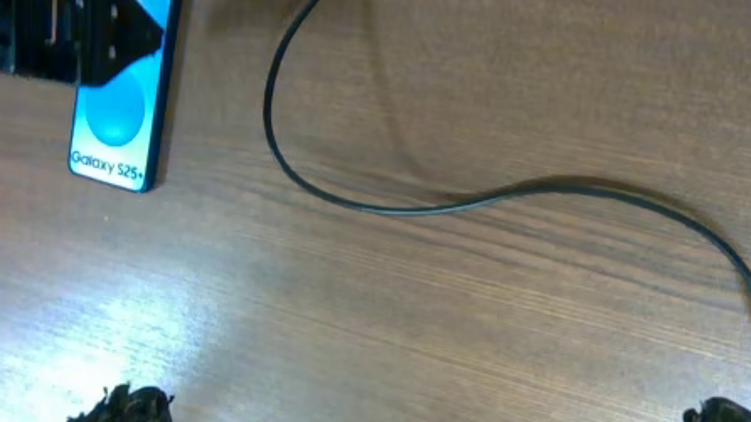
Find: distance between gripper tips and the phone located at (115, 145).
I estimate 0.383m.

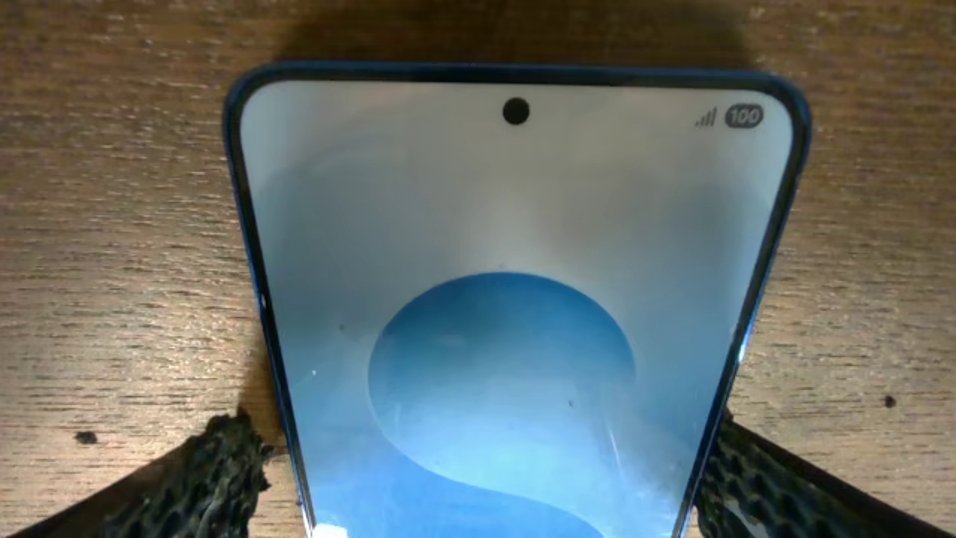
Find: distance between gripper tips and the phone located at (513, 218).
I estimate 0.050m.

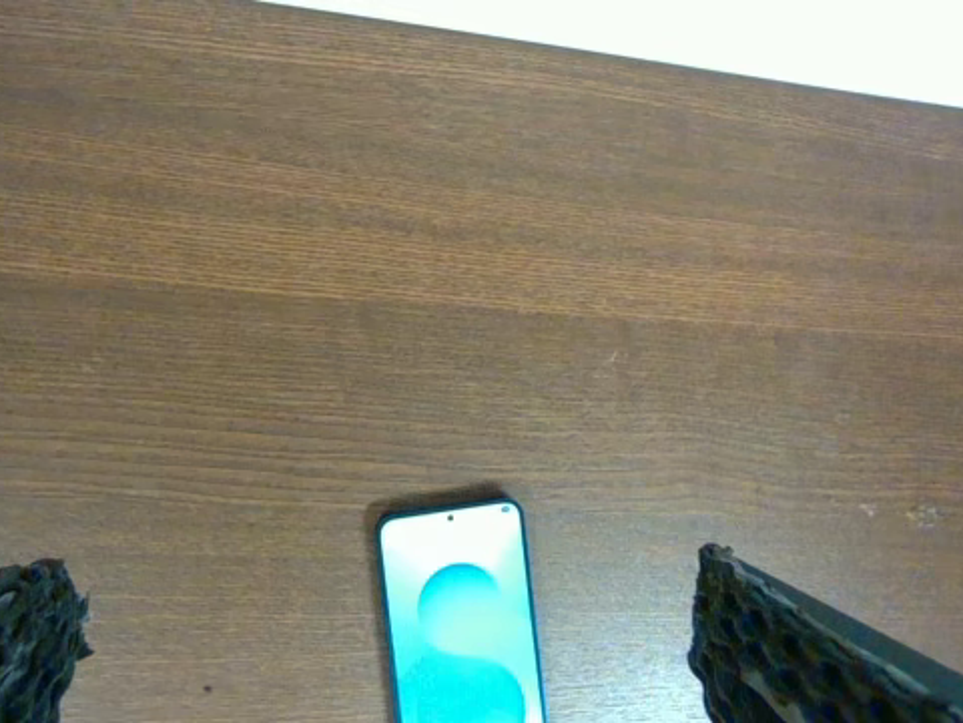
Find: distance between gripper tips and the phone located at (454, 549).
I estimate 0.242m.

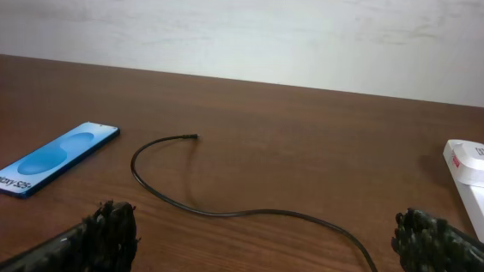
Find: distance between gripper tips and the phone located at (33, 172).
I estimate 0.406m.

